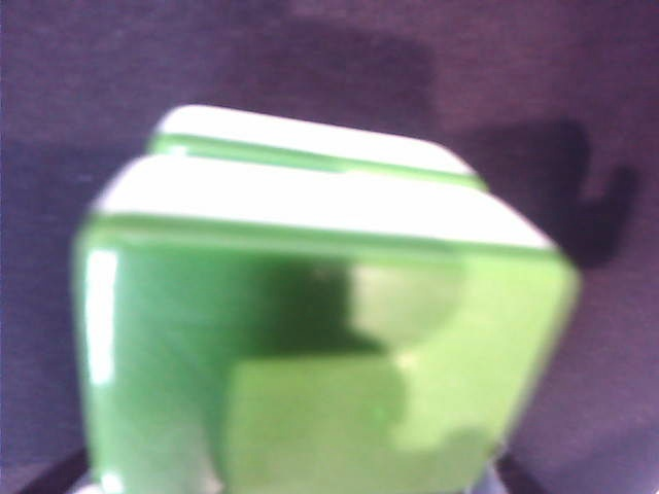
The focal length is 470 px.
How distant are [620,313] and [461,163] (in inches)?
2.34

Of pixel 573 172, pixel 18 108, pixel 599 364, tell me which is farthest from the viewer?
pixel 599 364

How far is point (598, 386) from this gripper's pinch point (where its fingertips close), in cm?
8.2

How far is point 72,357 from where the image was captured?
0.295 feet

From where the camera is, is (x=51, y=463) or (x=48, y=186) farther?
(x=51, y=463)

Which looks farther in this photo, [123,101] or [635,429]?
[635,429]

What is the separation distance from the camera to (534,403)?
12.1 cm

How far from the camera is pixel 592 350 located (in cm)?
11.5

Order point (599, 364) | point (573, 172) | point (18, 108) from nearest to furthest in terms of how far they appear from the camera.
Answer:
point (18, 108), point (573, 172), point (599, 364)

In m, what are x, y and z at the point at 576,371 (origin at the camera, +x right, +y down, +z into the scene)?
(0.059, 0.031, 0.118)

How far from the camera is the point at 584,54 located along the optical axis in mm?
79

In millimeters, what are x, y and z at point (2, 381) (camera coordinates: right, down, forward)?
(-63, 25, 88)

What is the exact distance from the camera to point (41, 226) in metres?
0.076

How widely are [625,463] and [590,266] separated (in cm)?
8.1

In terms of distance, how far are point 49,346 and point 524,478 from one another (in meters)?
0.088

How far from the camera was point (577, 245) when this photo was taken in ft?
0.320

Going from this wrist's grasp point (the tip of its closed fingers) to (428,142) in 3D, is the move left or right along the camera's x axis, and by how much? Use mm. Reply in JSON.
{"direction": "right", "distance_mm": 25}

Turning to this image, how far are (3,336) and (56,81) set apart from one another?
1.87 inches

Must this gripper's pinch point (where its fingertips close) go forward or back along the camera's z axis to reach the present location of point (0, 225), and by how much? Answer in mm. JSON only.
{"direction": "back", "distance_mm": 20}

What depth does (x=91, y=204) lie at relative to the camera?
0.076m

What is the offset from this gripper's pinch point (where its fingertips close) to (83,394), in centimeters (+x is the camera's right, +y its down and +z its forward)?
(-4.2, -0.8, 0.0)

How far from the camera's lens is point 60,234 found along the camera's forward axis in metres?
0.077

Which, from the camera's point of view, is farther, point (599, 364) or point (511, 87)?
point (599, 364)

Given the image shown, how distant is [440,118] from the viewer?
0.080 m

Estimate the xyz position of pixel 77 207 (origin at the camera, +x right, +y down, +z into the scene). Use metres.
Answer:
(-0.042, -0.007, 0.076)

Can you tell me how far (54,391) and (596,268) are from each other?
11.5cm
